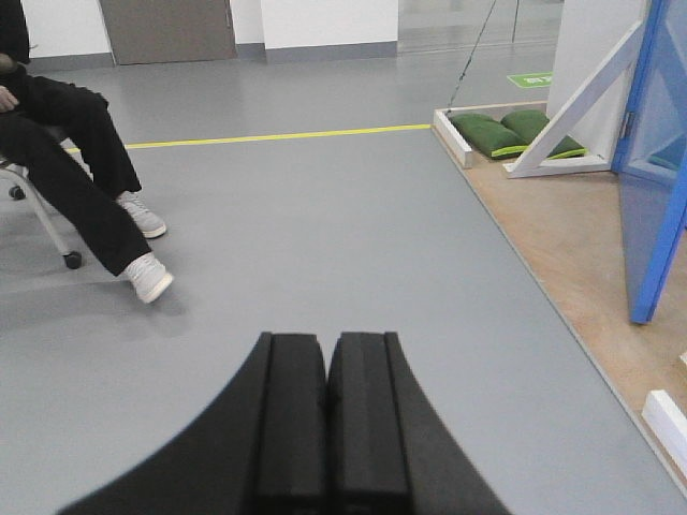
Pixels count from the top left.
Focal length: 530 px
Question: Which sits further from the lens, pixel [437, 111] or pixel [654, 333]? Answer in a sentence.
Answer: Pixel [437, 111] is the farther one.

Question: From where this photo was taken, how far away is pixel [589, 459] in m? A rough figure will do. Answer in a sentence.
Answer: That's 1.1 m.

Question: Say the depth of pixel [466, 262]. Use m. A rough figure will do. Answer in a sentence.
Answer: It's 1.7 m away.

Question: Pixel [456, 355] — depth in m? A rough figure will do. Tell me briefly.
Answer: 1.4 m from the camera.

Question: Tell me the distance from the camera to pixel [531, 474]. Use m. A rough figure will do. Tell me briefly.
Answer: 1.1 m from the camera.

